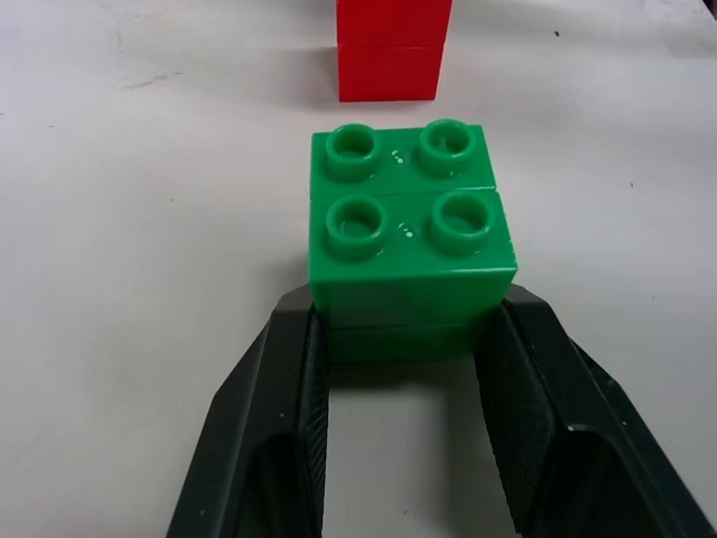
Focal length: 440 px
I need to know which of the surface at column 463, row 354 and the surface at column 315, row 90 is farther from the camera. Probably the surface at column 315, row 90.
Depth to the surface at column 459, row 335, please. Depth: 8.9 cm.
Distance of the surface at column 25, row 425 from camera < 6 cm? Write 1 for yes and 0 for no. 0
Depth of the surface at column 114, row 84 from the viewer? Roughly 14.1 cm.
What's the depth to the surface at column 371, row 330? It's 8.7 cm away.
